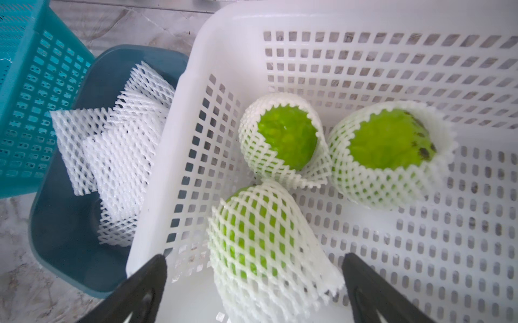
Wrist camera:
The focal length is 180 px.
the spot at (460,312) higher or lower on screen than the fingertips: lower
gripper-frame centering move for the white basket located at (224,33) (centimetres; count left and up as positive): (2.6, 10.8)
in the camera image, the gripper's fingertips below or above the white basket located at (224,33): below
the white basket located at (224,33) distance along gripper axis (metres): 0.108
